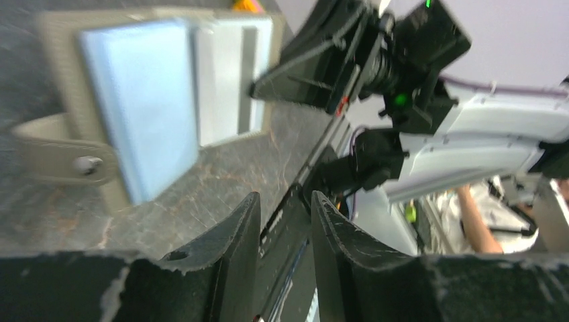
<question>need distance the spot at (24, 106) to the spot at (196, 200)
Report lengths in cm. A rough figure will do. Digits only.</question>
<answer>15</answer>
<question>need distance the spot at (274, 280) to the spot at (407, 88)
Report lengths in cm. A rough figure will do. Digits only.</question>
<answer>27</answer>
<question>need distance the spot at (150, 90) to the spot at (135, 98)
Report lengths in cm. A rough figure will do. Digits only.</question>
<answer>1</answer>
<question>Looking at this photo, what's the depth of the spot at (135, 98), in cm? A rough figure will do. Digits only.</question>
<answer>14</answer>
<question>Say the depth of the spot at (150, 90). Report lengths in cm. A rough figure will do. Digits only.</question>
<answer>15</answer>
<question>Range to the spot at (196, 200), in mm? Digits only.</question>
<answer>292</answer>
